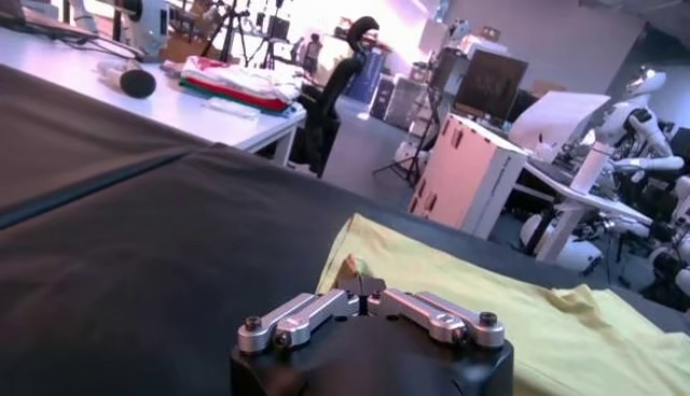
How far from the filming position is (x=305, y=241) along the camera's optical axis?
430 mm

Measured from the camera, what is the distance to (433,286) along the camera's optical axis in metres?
0.425

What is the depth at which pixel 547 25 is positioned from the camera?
22.579 ft

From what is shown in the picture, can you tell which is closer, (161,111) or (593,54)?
(161,111)

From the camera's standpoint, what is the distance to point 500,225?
324.3 centimetres

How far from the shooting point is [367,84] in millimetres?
7353

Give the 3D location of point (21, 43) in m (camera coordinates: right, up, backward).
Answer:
(-0.734, 0.353, -0.798)

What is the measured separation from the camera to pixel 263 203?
479mm

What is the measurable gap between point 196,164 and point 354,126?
15.152 feet

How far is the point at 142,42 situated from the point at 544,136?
8.825 feet

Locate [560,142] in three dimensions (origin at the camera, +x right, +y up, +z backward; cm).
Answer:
(131.4, 34.8, -215.6)

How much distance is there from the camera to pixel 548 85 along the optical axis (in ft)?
23.682

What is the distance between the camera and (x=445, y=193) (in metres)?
1.486

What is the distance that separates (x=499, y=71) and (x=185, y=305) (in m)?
2.149

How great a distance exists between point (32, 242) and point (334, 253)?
0.280 metres

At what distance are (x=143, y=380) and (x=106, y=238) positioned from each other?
159 mm

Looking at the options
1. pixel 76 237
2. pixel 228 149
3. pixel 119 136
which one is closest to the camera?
pixel 76 237

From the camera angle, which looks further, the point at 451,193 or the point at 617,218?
the point at 617,218

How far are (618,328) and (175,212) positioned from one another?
58.3 cm

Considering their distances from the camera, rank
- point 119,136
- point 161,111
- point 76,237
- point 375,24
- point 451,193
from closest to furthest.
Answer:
point 76,237 < point 119,136 < point 161,111 < point 451,193 < point 375,24

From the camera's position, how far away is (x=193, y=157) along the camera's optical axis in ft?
1.758

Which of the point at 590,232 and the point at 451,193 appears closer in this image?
the point at 451,193

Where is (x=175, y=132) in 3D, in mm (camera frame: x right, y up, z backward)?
(-294, 115, -608)
